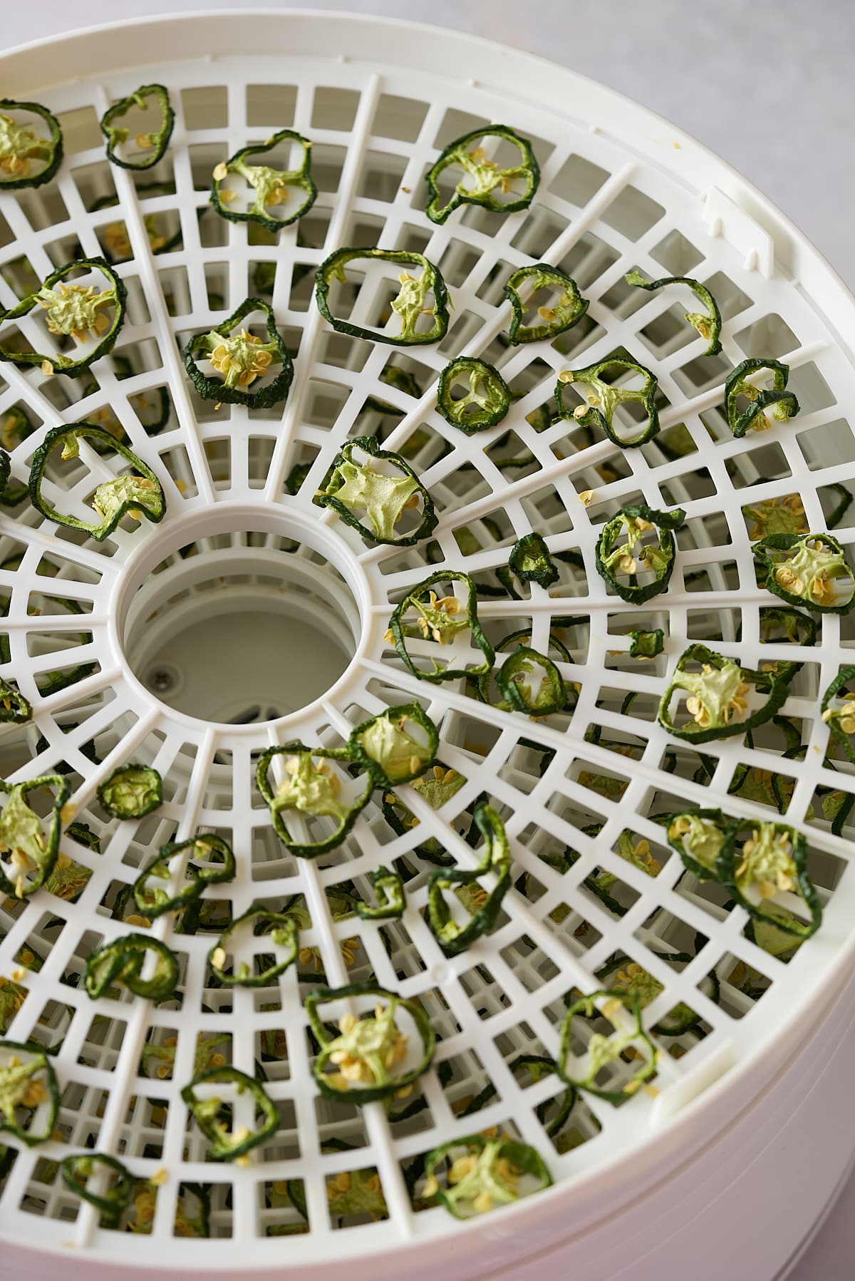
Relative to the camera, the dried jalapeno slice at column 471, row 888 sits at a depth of 19.0 in.
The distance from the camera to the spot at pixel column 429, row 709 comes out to 19.4 in.
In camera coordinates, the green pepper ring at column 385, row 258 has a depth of 20.7 in.
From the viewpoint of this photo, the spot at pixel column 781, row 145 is 26.9 in away.
